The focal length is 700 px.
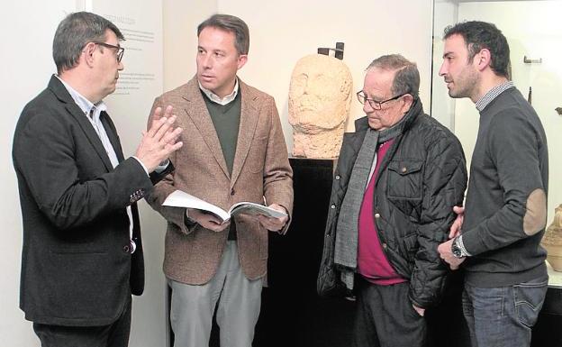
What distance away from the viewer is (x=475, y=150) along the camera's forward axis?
242 cm

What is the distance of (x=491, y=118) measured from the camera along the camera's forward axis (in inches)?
92.7

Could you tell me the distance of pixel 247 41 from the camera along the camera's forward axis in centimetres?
284

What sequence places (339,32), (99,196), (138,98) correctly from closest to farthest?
1. (99,196)
2. (138,98)
3. (339,32)

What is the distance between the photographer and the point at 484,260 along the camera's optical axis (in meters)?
2.38

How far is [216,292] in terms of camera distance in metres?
2.79

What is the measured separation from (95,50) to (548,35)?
2157mm

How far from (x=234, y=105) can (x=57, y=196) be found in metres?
0.96

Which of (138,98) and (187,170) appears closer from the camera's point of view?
(187,170)

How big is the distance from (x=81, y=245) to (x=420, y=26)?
2442 mm

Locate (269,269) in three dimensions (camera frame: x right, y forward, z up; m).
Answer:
(-0.06, 3.63, -0.50)

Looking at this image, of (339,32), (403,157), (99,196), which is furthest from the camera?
(339,32)

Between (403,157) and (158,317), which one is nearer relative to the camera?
(403,157)

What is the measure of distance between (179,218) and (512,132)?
1.24m

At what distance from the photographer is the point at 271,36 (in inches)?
169

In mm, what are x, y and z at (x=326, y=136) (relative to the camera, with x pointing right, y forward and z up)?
(236, 3617, 192)

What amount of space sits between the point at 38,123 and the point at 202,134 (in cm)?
75

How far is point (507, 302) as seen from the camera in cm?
233

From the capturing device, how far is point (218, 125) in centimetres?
279

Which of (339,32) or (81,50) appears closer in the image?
(81,50)

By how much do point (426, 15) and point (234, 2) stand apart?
3.97 ft

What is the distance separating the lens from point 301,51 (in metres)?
4.21

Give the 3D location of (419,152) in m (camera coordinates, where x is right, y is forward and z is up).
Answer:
(0.50, 2.52, 0.07)
